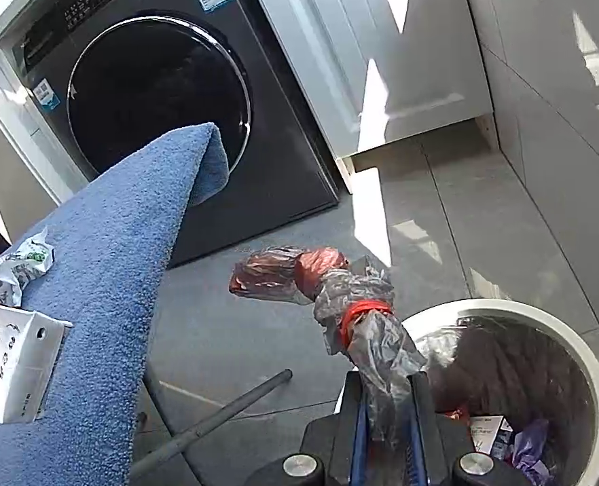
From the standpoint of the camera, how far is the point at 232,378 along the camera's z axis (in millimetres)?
837

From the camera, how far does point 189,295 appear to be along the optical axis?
112.5 centimetres

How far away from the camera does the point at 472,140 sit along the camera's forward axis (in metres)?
1.047

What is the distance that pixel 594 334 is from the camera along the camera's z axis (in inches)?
20.94

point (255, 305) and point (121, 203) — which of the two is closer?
point (121, 203)

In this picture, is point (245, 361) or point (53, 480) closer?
point (53, 480)

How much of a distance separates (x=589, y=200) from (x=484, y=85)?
492 mm

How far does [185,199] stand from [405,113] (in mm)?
667

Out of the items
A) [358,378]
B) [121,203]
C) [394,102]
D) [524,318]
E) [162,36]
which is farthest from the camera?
[394,102]

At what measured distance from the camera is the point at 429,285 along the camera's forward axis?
0.767 metres

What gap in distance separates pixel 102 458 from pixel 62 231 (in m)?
0.373

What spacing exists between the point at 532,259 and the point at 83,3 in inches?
43.14

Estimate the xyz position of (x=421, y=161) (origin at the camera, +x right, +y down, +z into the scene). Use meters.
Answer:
(0.318, -0.223, 1.070)

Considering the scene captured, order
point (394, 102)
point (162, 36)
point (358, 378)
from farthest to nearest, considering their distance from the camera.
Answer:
point (394, 102) → point (162, 36) → point (358, 378)

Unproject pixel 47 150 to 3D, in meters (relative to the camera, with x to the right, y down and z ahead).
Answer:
(-0.719, -0.267, 0.999)

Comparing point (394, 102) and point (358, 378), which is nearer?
point (358, 378)

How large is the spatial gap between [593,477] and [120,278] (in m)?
0.396

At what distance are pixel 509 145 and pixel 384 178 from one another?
1.117 feet

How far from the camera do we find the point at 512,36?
56.0 cm

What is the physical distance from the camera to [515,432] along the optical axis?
422mm

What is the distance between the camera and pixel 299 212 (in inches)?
42.95

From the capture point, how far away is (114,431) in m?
0.228

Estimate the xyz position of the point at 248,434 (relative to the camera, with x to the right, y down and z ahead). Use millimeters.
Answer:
(-106, 349, 716)
